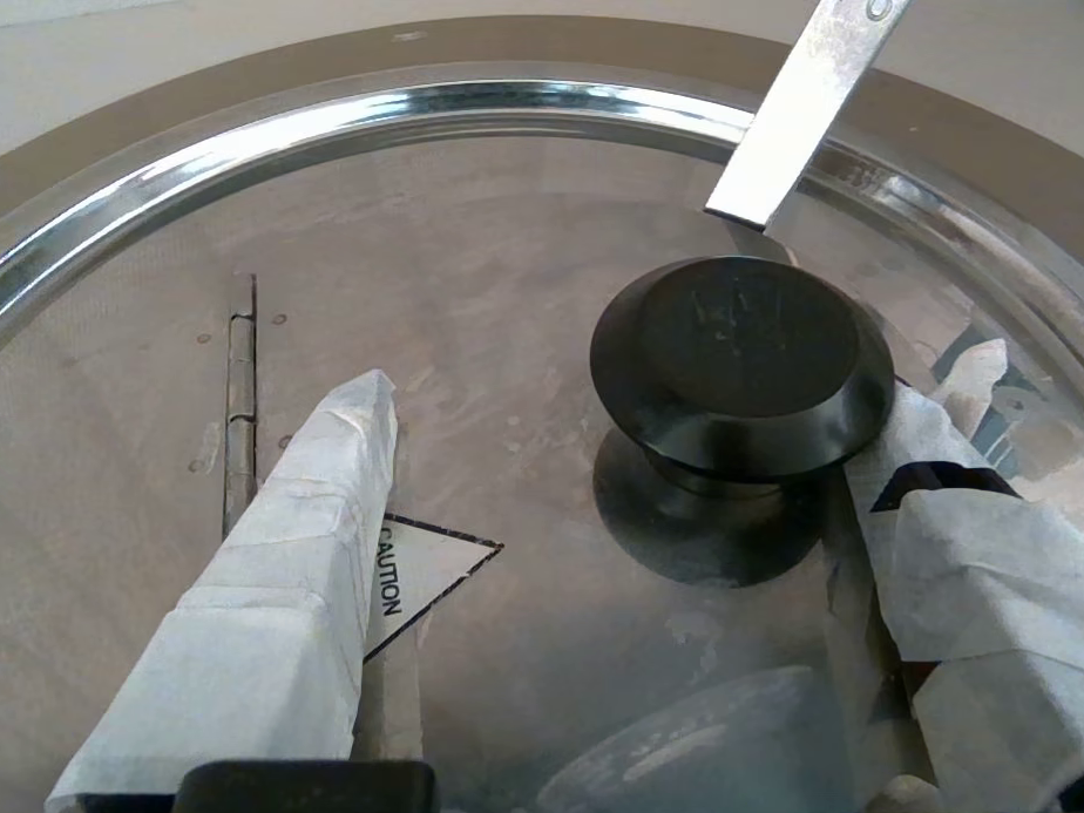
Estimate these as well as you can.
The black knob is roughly 0.04 meters across.
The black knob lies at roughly 0.10 meters from the camera.
